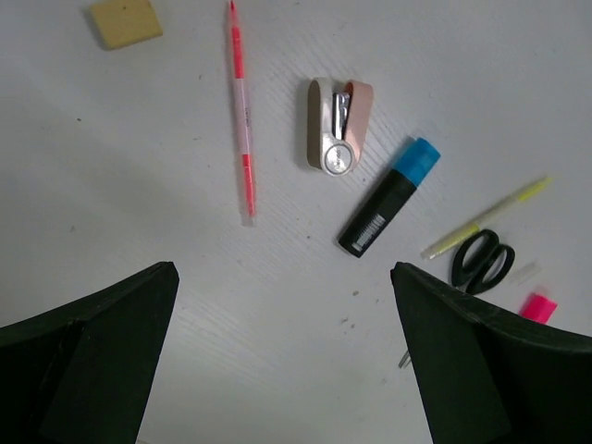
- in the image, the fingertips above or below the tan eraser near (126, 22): Below.
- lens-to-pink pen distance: 0.23 metres.
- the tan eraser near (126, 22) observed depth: 0.20 metres.
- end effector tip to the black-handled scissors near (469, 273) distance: 0.25 metres.
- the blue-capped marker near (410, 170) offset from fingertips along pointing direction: 0.13 metres.
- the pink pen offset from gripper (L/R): 0.03 metres to the left.
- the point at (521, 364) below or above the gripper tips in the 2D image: Below.
